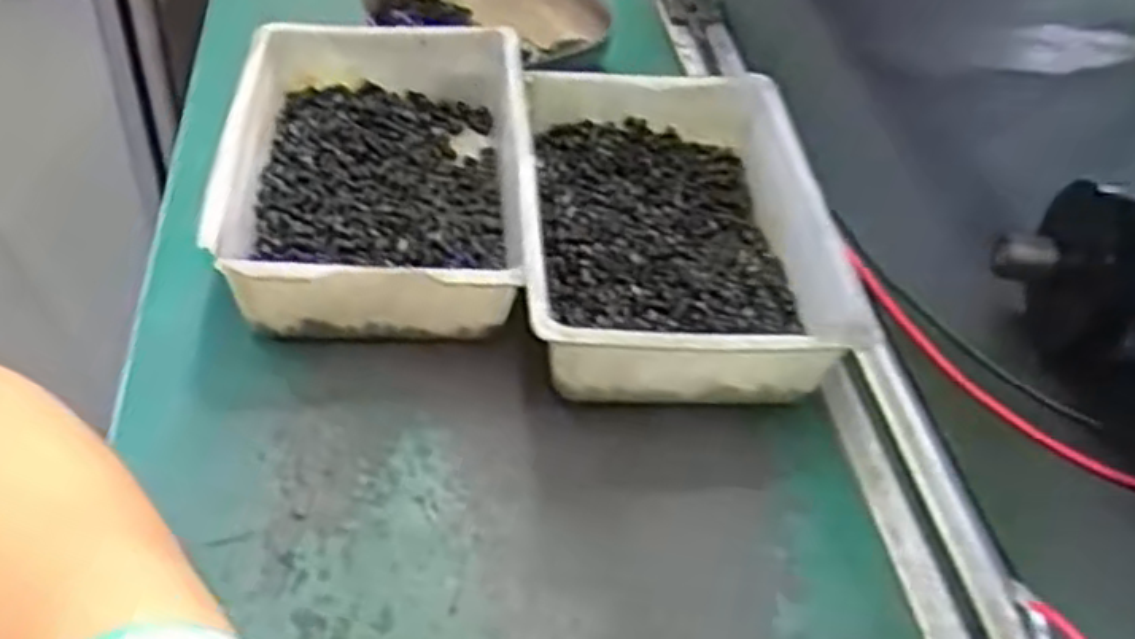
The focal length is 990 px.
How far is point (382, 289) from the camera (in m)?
0.458
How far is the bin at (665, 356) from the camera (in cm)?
47.2
